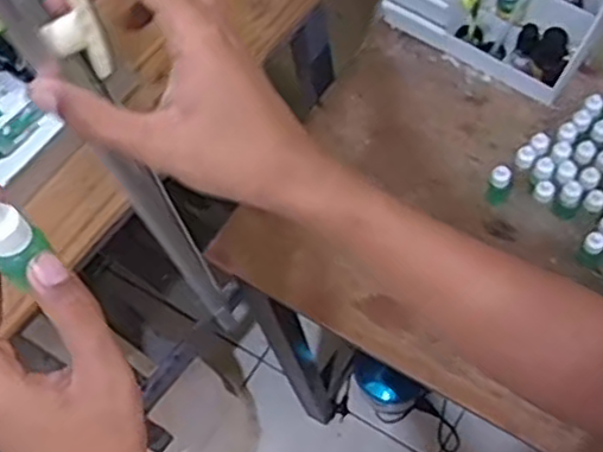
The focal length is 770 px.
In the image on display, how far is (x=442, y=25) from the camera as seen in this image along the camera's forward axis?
2.767 feet

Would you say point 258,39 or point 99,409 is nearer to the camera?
point 99,409

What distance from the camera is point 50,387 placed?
33.7 centimetres

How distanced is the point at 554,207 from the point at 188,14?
0.520 meters

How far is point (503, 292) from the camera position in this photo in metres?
0.395

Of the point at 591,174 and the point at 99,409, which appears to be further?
the point at 591,174

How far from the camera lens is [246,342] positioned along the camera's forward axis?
1496 mm

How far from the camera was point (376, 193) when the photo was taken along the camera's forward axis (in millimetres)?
372

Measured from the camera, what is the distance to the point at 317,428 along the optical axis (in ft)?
4.629

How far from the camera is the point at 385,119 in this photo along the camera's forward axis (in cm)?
84.0

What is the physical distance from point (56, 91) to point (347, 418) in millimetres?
1156

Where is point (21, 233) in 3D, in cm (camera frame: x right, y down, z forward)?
(-11.4, 0.4, 33.1)

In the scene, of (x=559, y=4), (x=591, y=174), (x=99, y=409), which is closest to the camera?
(x=99, y=409)

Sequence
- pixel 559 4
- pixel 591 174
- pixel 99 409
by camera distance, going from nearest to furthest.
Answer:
pixel 99 409 < pixel 591 174 < pixel 559 4

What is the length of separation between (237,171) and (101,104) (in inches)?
2.52

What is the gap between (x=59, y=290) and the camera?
13.27 inches

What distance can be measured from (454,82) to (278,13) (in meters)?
0.209

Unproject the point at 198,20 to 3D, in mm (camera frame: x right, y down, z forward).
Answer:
(-42, -86, 339)

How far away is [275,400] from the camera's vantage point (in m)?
1.428

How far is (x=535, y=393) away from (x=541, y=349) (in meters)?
0.031

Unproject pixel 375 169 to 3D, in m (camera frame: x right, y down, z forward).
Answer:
(0.080, -0.059, 0.811)

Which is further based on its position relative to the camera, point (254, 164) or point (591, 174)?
point (591, 174)

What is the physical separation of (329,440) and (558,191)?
0.817 m
